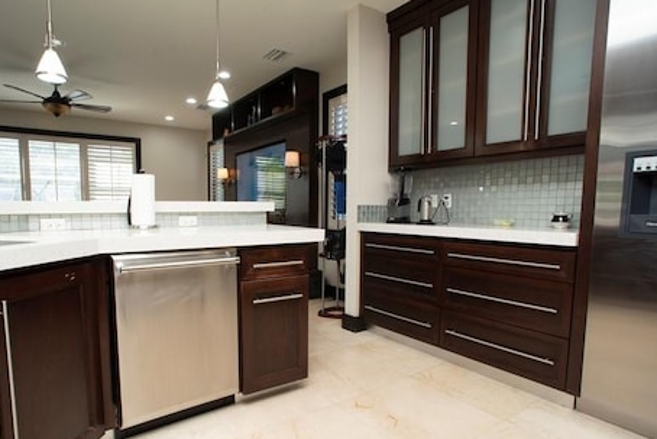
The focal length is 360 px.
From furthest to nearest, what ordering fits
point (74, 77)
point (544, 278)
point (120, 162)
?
1. point (120, 162)
2. point (74, 77)
3. point (544, 278)

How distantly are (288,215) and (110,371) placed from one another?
3.46 metres

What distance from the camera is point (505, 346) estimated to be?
2294 mm

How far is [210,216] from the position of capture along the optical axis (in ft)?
7.67

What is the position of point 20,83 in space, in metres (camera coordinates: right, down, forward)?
(-4.40, -1.93, 4.77)

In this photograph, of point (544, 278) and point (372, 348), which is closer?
point (544, 278)

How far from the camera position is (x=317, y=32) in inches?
144

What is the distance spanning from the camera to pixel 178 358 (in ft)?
5.30

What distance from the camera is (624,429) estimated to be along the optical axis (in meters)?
1.89

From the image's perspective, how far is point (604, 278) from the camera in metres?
1.95

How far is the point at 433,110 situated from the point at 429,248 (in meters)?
1.09

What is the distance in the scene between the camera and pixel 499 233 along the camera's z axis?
2.30m

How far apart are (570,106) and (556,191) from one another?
1.97 feet

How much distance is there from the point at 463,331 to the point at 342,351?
87cm

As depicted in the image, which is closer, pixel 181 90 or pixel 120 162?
pixel 181 90

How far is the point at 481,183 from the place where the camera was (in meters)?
3.10

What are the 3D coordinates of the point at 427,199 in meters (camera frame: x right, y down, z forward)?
(0.78, -0.15, 3.11)

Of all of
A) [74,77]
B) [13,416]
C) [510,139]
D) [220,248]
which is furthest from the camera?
[74,77]

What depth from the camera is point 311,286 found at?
4.42 m

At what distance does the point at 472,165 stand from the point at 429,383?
1762 mm

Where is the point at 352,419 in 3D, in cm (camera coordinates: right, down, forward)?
(11, 104, 182)

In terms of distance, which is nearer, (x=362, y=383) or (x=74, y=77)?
(x=362, y=383)

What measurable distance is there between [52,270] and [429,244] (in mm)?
2241
